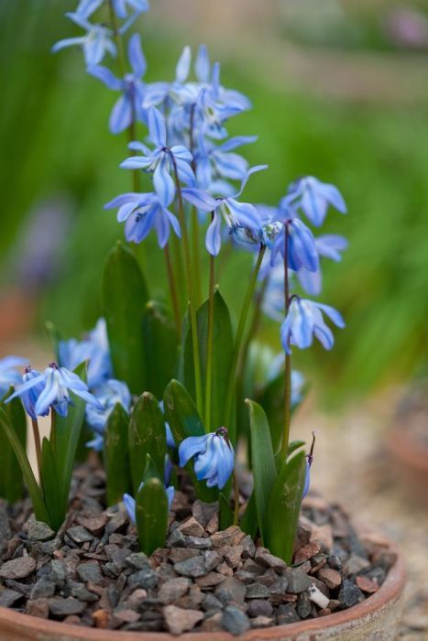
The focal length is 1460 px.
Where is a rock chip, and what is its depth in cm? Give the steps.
Position in the image: (181, 619)
Edge pixels: (165, 618), (203, 618)
Apparent size = 203 - 165 = 38 px
Real size: about 1.2 cm
Distance = focal length * real size / apparent size = 1460 * 1.2 / 38 = 46.1 cm
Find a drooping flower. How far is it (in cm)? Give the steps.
Position in the image: (127, 88)
Edge pixels: (119, 133), (134, 34)
Apparent size = sqrt((134 - 119)^2 + (133 - 34)^2) = 100 px
Real size: about 3.6 cm
Distance = focal length * real size / apparent size = 1460 * 3.6 / 100 = 52.6 cm
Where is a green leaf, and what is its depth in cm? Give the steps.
Position in the image: (69, 438)
Edge pixels: (63, 509), (83, 363)
Apparent size = sqrt((83 - 63)^2 + (509 - 363)^2) = 147 px
Real size: about 5.1 cm
Distance = focal length * real size / apparent size = 1460 * 5.1 / 147 = 50.7 cm
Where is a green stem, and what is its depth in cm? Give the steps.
Position in the image: (191, 293)
Edge pixels: (170, 154), (202, 414)
Apparent size = sqrt((202 - 170)^2 + (414 - 154)^2) = 262 px
Real size: about 8.6 cm
Distance = focal length * real size / apparent size = 1460 * 8.6 / 262 = 47.9 cm
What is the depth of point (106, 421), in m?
0.513
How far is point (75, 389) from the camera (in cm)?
46.8
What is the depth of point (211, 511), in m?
0.498
